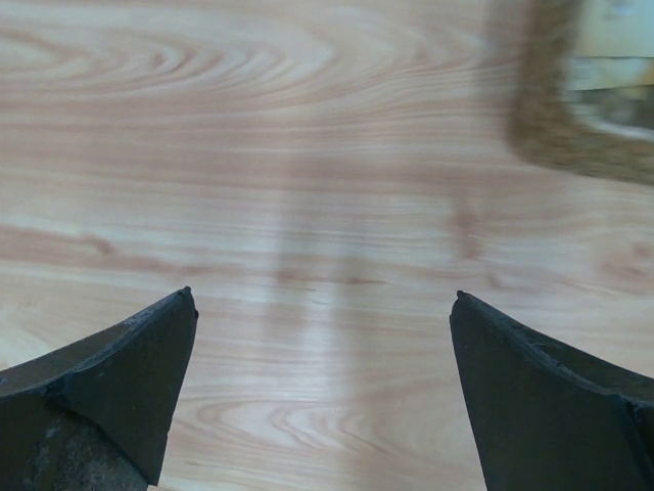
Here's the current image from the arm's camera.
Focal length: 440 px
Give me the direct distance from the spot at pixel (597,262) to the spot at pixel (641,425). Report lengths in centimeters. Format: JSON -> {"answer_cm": 20.0}
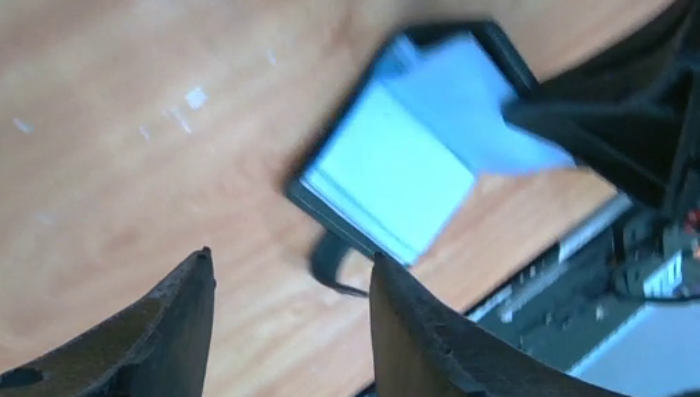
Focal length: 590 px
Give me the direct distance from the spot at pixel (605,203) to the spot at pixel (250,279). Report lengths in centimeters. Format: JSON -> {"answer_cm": 27.0}
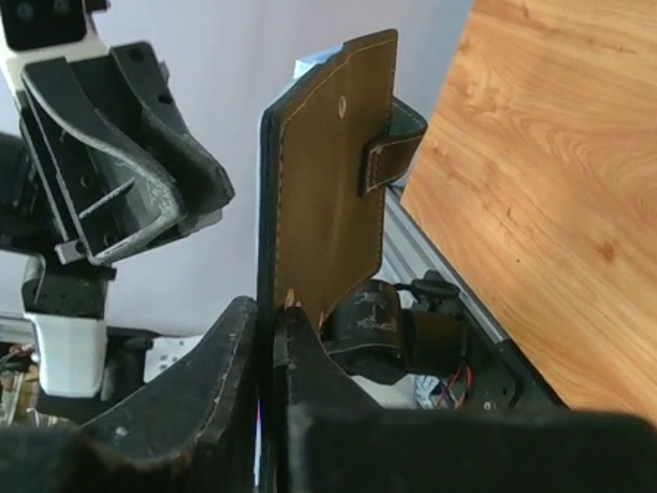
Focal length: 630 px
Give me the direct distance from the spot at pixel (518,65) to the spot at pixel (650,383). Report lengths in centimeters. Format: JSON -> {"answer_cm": 32.8}
